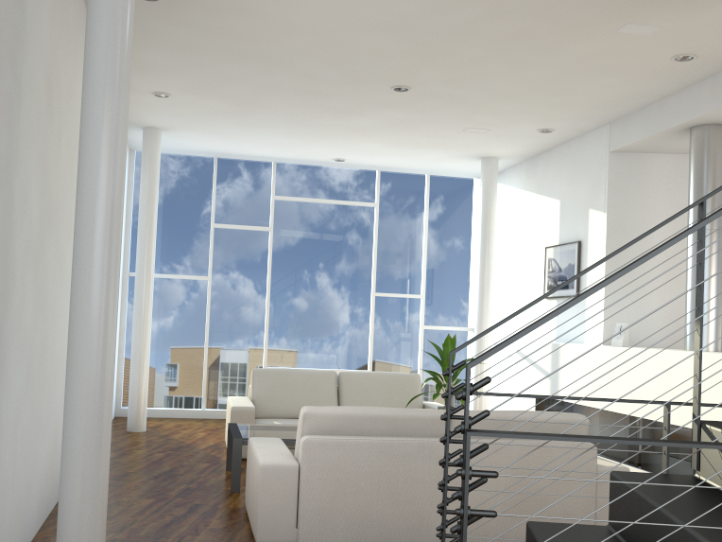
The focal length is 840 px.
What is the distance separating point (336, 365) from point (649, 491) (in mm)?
5803

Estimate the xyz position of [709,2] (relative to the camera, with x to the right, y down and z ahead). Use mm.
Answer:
(1545, -1190, 3772)

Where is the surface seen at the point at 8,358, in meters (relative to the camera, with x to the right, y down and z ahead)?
(-1.13, 0.28, 2.66)

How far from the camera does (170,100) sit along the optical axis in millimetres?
5819

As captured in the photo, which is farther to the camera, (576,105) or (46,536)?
(576,105)

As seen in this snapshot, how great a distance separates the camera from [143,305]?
21.5ft

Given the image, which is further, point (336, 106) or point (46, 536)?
point (336, 106)

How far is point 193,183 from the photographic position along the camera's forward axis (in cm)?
774

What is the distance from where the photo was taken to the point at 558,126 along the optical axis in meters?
6.09

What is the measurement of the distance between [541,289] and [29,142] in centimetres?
483

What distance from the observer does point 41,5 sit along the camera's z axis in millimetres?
2932

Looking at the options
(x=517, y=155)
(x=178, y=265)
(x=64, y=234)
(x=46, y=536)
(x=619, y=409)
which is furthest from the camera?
(x=178, y=265)

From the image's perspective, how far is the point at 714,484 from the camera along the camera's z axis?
234cm

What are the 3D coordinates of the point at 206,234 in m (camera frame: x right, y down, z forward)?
(-1.43, -0.34, 7.74)

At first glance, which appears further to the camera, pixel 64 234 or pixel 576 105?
pixel 576 105

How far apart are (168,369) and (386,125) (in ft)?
10.1

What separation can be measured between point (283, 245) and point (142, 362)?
1929 millimetres

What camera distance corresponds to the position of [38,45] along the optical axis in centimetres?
291

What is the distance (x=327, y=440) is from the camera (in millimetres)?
3357

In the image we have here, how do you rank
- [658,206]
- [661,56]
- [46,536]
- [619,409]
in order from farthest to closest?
1. [658,206]
2. [619,409]
3. [661,56]
4. [46,536]

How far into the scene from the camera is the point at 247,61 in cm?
488

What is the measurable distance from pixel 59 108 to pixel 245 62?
5.45ft

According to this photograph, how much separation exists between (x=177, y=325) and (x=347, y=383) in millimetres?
2200
